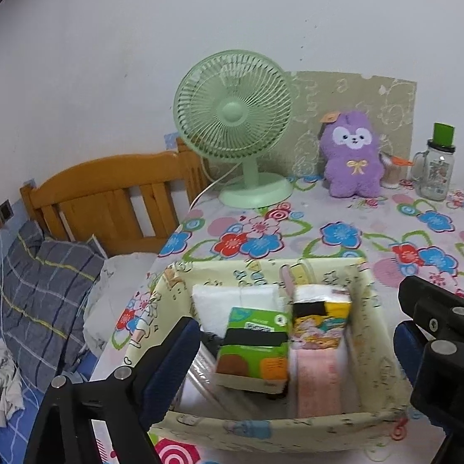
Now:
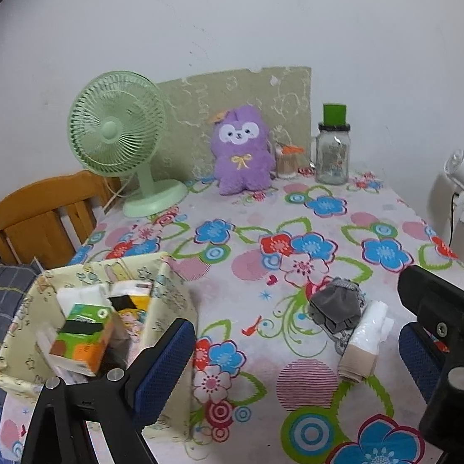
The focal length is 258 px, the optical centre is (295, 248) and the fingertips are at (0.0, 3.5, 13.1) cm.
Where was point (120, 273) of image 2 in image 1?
[299, 275]
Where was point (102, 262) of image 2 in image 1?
[277, 261]
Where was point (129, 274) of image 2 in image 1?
[311, 278]
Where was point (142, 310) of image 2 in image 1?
[333, 318]
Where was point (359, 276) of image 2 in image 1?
out of view
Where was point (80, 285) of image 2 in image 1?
[234, 284]
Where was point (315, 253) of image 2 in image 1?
[442, 267]
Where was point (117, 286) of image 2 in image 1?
[302, 290]
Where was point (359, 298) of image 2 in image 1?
out of view
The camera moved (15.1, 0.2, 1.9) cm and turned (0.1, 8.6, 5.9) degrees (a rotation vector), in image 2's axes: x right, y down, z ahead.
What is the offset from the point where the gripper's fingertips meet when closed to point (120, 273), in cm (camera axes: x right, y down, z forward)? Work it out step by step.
Same point in image 1: (299, 275)
Lens distortion: too large to triangulate
Estimated depth ≈ 22.0 cm
Right of the camera ≈ -18.0 cm
Down from the camera ≈ 2.5 cm
From the fingertips = (right, down, depth) - fingertips = (-18.0, 2.5, 22.0) - (0.0, 3.5, 13.1) = (-18.0, -1.0, 8.9) cm
Between the fingers? no
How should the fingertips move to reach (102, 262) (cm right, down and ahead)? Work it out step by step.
Same point in image 1: (277, 261)
Lens distortion: too large to triangulate
Estimated depth ≈ 21.4 cm
Right of the camera ≈ -20.1 cm
Down from the camera ≈ 1.5 cm
From the fingertips = (right, down, depth) - fingertips = (-20.1, 1.5, 21.4) - (0.0, 3.5, 13.1) = (-20.1, -2.0, 8.3) cm
Between the fingers? no
